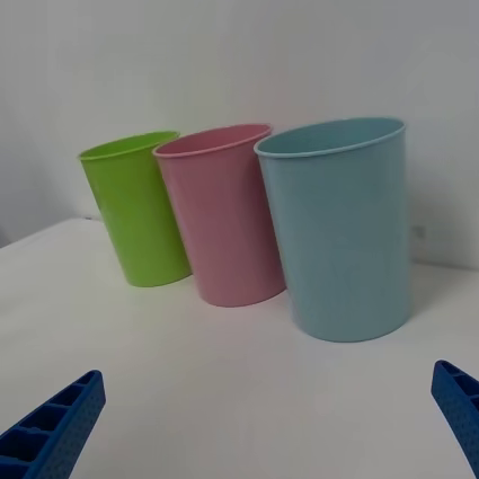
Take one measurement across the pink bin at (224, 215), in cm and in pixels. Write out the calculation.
True size ≈ 26.8 cm
Opposite edges: (210, 130), (249, 304)
Size in pixels = sqrt((249 - 210)^2 + (304 - 130)^2) = 178 px
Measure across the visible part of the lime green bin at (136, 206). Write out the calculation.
True size ≈ 25.9 cm
Opposite edges: (128, 137), (140, 286)
Size in pixels = sqrt((140 - 128)^2 + (286 - 137)^2) = 149 px
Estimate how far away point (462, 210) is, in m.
0.572
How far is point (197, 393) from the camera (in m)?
0.475
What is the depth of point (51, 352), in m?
0.603
